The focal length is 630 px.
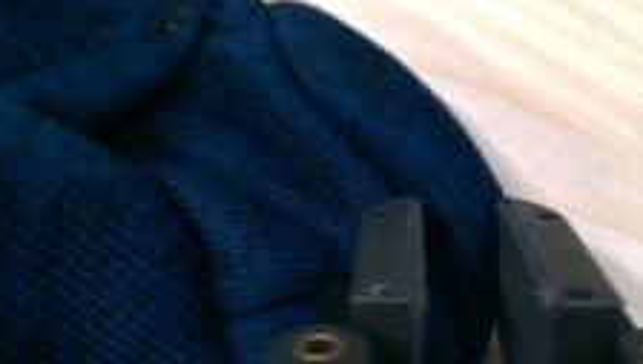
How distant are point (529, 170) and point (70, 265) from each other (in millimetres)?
91

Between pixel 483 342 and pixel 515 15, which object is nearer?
pixel 483 342

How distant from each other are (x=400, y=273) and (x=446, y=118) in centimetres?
4.4

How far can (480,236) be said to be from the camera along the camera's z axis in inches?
3.78

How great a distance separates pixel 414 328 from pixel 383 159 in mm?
40

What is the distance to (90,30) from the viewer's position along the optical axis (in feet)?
0.447

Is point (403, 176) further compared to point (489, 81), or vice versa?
point (489, 81)

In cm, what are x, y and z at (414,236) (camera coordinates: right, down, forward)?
(1.3, 0.8, 8.6)

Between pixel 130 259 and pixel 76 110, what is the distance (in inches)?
1.48

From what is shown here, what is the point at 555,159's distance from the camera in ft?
0.437

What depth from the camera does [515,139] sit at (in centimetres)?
13.7

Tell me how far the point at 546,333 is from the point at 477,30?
0.325ft

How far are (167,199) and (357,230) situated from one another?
30 millimetres

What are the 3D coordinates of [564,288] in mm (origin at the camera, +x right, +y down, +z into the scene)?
(29, 13, 71)

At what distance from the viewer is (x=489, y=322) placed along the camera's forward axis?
0.306 ft

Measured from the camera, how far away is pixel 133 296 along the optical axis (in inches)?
3.65

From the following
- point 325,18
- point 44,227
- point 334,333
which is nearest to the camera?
point 334,333

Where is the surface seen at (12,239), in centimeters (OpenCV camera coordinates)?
(-4.1, 0.8, 9.0)

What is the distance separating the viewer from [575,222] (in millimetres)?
126

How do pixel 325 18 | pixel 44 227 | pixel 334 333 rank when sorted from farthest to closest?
1. pixel 325 18
2. pixel 44 227
3. pixel 334 333

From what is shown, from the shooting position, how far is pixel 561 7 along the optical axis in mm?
151

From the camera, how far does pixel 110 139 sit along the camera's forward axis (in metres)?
0.124

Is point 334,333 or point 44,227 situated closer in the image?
point 334,333
